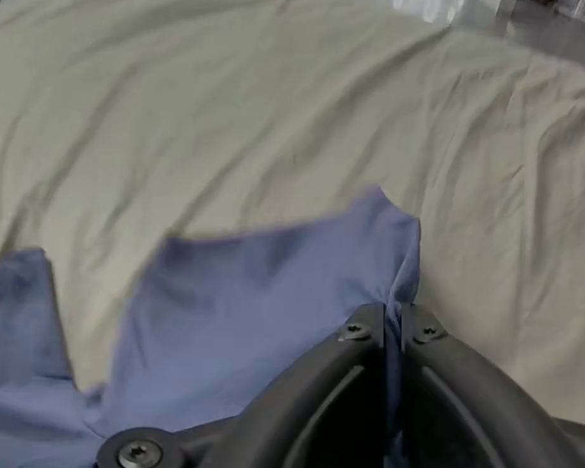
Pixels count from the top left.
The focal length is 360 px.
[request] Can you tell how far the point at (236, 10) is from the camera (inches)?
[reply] roughly 20.9in
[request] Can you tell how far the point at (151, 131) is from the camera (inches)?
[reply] roughly 13.2in
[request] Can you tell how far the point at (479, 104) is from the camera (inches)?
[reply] roughly 14.4in
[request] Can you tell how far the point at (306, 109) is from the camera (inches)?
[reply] roughly 13.9in
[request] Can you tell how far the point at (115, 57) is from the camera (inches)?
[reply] roughly 17.0in
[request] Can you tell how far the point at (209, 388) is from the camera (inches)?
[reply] roughly 7.3in
